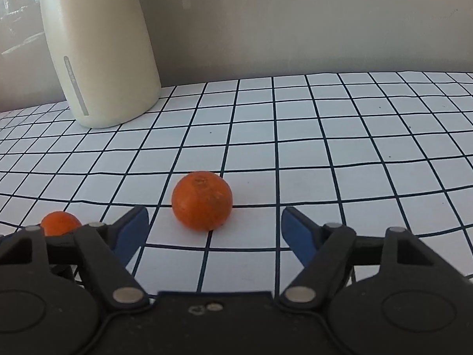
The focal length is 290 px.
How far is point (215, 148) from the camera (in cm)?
28.0
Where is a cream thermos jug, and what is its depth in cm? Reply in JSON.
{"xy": [95, 26], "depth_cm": 28.8}
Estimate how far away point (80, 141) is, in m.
0.339
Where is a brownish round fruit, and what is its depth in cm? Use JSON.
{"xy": [201, 197], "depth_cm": 18.4}
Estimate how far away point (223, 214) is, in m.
0.188
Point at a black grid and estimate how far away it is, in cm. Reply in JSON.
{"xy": [434, 154], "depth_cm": 21.2}
